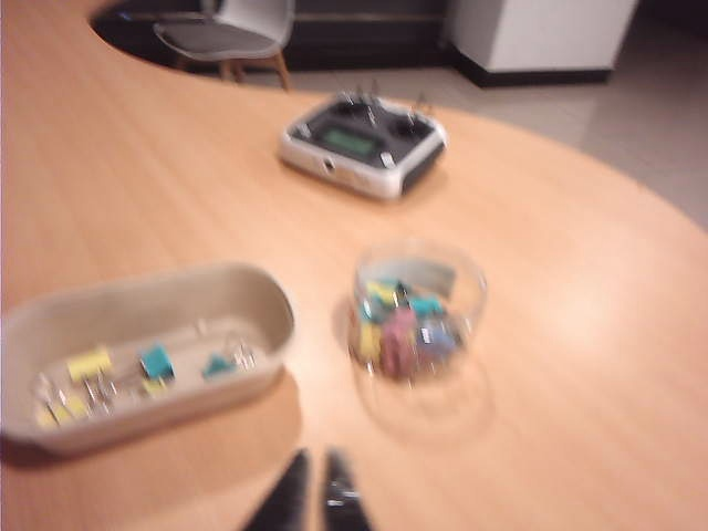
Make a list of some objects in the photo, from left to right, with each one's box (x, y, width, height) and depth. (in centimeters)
1. beige tray: [2, 263, 292, 191], 38.2 cm
2. gray chair: [154, 0, 140, 90], 206.6 cm
3. clear plastic cup: [350, 239, 137, 142], 40.0 cm

